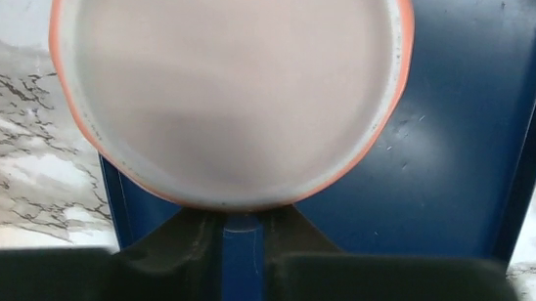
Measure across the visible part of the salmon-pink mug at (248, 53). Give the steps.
True span ≈ 8.2 cm
Edge pixels: (51, 53), (410, 53)
Span in pixels = 410 - 51 = 359 px
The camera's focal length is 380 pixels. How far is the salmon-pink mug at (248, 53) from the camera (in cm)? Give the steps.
Distance = focal length × true span / span in pixels = 380 × 8.2 / 359 = 8.7 cm
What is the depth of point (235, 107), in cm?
9.0
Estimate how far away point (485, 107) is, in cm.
19.3
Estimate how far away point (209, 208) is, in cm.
10.1
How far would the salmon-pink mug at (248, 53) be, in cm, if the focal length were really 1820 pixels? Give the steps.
Distance = focal length × true span / span in pixels = 1820 × 8.2 / 359 = 41.6 cm
